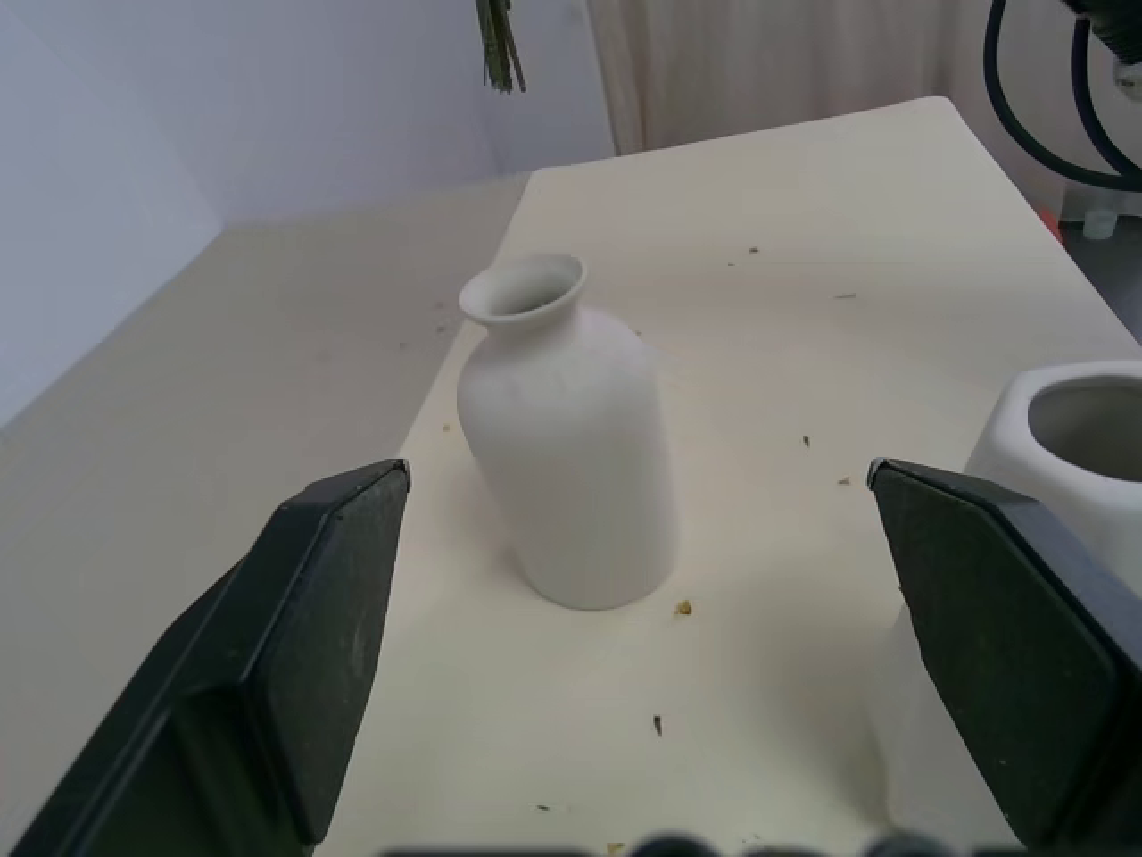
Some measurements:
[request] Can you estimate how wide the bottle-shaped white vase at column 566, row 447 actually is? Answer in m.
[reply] Best guess: 0.073 metres.
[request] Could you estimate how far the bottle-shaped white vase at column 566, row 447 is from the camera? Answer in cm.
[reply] 24.7 centimetres or so.
